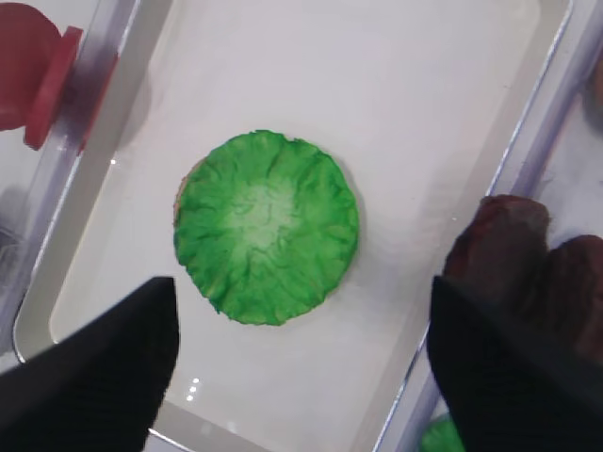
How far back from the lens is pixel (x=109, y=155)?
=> 12.8 inches
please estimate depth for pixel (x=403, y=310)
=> 11.9 inches
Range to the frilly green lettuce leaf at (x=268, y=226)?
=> 11.5 inches
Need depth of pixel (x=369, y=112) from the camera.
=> 11.8 inches
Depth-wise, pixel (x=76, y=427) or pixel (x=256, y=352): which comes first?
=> pixel (x=76, y=427)
